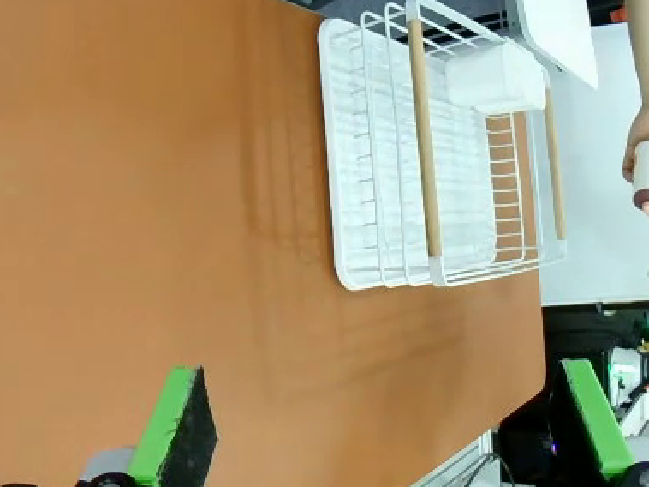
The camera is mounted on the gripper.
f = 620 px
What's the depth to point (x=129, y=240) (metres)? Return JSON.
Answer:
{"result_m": 0.481}
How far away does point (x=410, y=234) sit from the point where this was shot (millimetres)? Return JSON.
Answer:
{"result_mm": 798}
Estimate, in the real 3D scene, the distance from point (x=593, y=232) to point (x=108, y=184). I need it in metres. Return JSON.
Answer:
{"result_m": 1.739}
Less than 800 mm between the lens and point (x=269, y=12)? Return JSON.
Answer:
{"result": true}
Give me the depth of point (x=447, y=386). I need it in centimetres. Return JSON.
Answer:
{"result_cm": 86.6}
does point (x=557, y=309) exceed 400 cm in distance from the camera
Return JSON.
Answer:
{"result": false}
